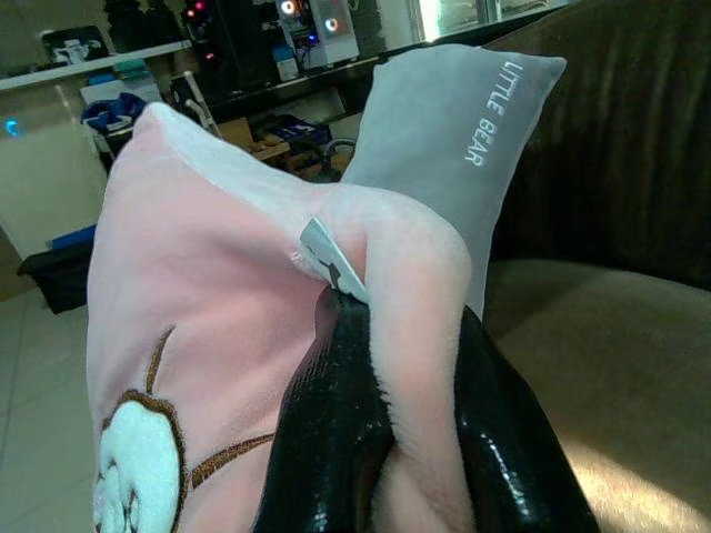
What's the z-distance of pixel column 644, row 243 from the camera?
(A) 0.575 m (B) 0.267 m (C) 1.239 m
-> (A) 0.575 m
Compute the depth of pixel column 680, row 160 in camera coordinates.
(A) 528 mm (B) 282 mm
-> (A) 528 mm
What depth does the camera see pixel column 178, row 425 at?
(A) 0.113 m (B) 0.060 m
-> (A) 0.113 m
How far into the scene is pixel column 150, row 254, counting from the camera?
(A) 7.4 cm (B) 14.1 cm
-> (B) 14.1 cm
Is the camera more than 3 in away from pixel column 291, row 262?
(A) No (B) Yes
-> (B) Yes
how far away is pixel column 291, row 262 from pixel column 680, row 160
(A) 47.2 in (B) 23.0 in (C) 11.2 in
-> (B) 23.0 in
